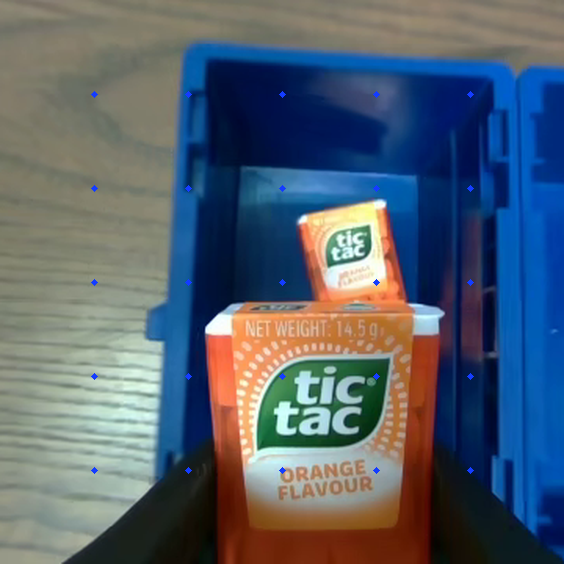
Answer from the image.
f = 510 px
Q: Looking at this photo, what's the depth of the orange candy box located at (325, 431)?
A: 7.6 cm.
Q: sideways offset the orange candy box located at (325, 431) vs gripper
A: I'd say 0.2 cm to the right.
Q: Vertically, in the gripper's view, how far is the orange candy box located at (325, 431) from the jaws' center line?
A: Around 2.1 cm up, I think.
